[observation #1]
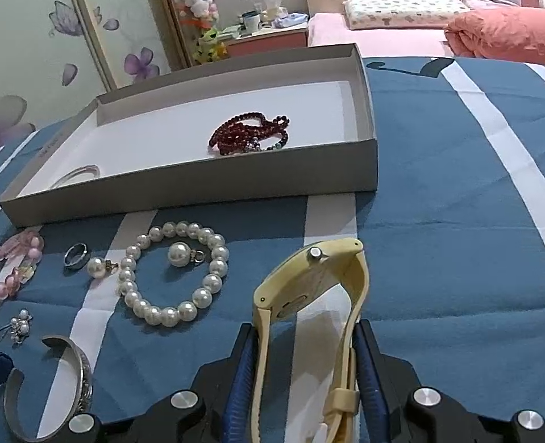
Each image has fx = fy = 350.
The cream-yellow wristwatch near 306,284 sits 116 millimetres from the camera.
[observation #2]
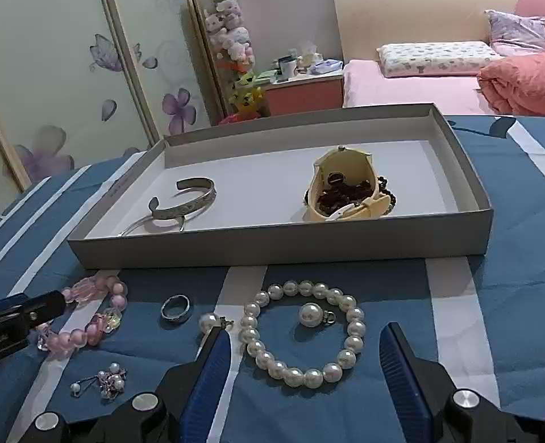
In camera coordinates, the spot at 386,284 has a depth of 198 millimetres.
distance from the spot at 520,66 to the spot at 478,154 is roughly 983 millimetres
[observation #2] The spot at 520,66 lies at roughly 887 millimetres from the camera.
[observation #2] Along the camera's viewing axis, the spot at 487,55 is 1418 millimetres out.
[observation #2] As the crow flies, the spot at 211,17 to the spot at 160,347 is 2153 millimetres.
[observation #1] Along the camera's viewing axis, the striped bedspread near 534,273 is 134 millimetres out.
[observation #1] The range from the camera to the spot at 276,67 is 351 millimetres.
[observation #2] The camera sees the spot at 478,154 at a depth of 297 millimetres.
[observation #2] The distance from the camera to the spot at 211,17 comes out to 1866 millimetres.
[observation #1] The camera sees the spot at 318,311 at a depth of 151 millimetres.
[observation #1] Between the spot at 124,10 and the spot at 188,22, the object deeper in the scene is the spot at 188,22.
